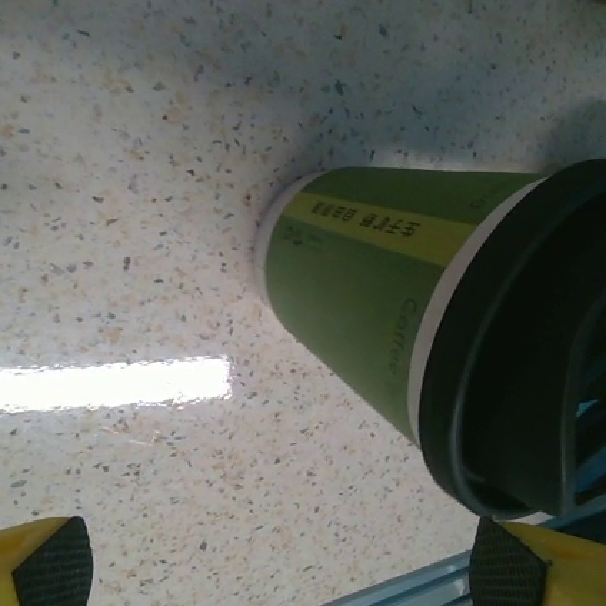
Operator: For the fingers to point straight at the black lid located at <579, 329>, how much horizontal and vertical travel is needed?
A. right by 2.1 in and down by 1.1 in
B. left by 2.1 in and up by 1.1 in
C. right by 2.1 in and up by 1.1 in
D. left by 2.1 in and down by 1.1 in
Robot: C. right by 2.1 in and up by 1.1 in
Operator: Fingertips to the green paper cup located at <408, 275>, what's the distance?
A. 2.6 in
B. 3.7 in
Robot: A. 2.6 in
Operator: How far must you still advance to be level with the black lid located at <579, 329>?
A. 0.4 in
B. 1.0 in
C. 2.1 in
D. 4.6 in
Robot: B. 1.0 in
